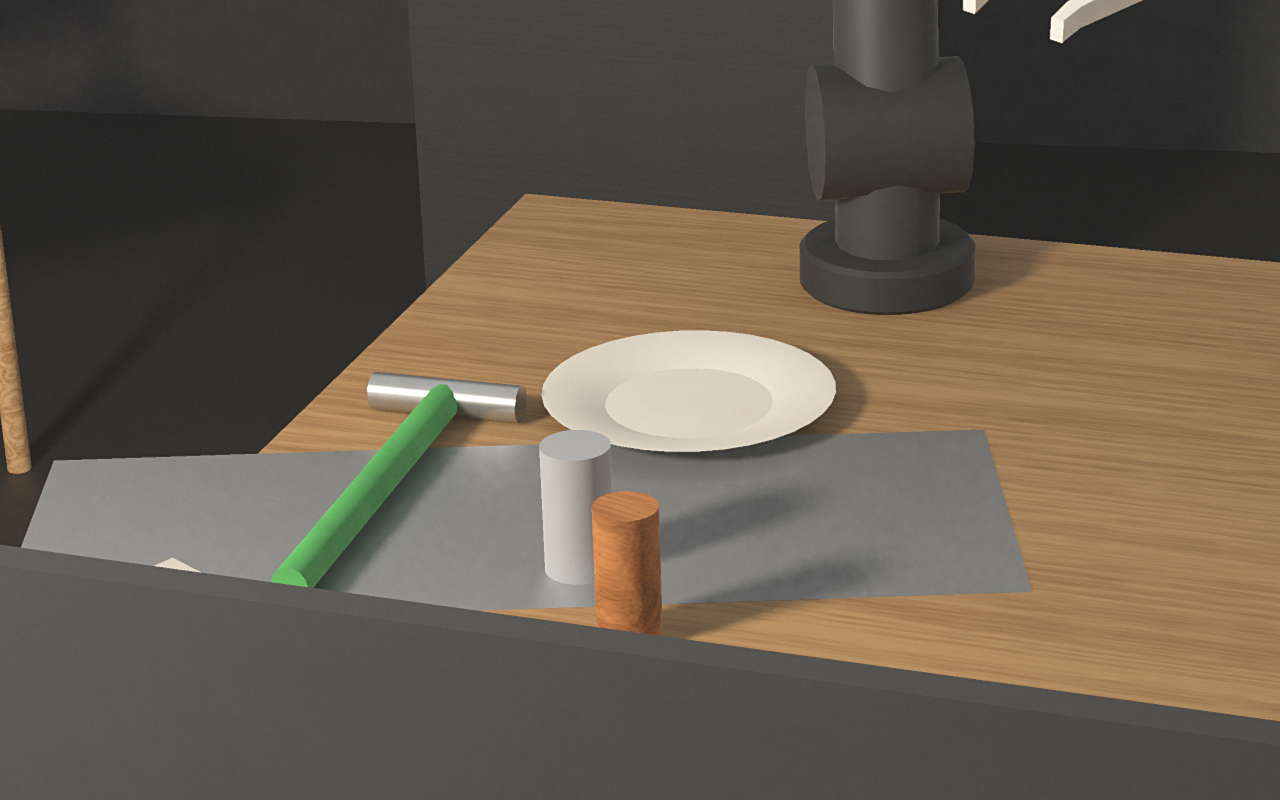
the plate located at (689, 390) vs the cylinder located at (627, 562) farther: the plate
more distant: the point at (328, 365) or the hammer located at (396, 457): the point at (328, 365)
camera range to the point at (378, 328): 13 feet
